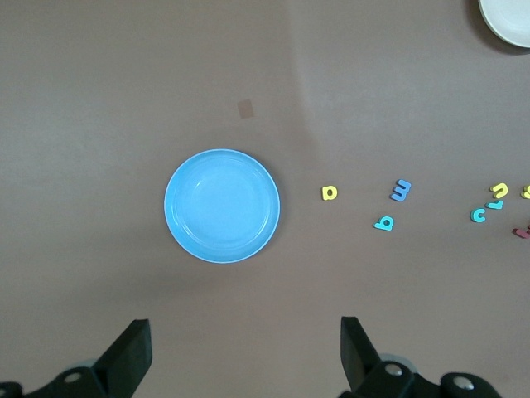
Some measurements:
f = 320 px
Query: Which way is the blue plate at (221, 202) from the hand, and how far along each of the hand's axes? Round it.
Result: left: 7 centimeters, up: 3 centimeters, forward: 41 centimeters
